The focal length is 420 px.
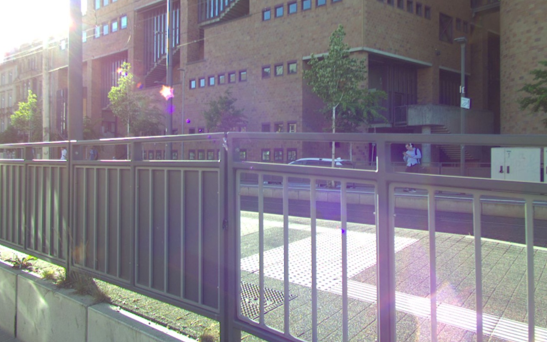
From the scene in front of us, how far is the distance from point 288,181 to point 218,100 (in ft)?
66.8

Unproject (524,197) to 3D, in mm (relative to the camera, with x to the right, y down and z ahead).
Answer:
(6834, 675, 12329)

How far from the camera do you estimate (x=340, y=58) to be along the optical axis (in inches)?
568

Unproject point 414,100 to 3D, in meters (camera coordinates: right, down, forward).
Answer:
(11.14, -5.49, 34.30)

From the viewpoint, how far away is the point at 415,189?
1393 centimetres

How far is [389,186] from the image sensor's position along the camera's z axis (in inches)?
579

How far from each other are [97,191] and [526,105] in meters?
20.7

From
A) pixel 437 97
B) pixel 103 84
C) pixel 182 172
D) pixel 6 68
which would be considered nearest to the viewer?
pixel 182 172

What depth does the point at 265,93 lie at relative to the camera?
32.4 metres

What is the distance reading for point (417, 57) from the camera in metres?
32.2

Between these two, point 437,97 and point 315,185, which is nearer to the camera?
point 315,185

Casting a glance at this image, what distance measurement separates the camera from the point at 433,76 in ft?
111

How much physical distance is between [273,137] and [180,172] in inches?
509

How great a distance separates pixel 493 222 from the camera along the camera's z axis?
9173 millimetres

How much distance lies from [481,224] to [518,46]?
2189 cm

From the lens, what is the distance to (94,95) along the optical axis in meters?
47.8

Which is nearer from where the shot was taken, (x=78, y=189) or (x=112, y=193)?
(x=112, y=193)

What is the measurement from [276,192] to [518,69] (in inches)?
801

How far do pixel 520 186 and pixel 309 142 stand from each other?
19766 millimetres

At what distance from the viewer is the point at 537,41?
25.4 m

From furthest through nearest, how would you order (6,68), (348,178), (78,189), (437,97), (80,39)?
(6,68), (437,97), (78,189), (348,178), (80,39)

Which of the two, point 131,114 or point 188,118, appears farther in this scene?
point 188,118

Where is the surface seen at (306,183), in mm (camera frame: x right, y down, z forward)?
(1234, 452, 16478)
